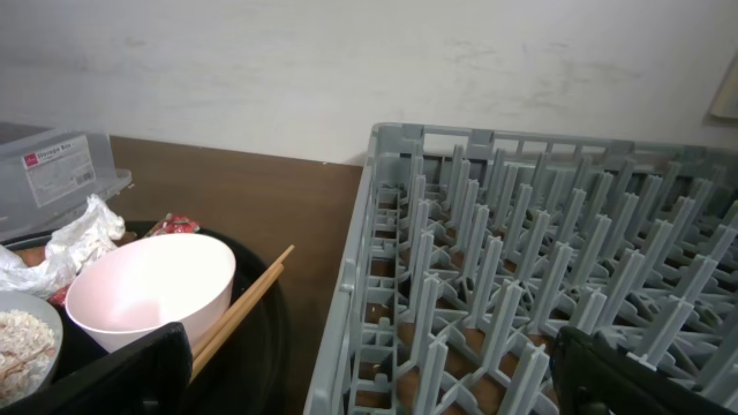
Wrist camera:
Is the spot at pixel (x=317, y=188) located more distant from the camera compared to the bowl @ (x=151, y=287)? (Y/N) Y.
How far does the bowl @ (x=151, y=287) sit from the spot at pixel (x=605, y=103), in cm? 61.1 centimeters.
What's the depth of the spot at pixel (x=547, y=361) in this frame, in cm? 19.0 centimeters.
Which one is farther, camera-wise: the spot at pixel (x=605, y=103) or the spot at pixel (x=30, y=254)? The spot at pixel (x=605, y=103).
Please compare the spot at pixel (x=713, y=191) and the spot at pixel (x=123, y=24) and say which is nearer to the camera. The spot at pixel (x=713, y=191).
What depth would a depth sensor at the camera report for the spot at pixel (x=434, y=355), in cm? 19.5 centimeters.
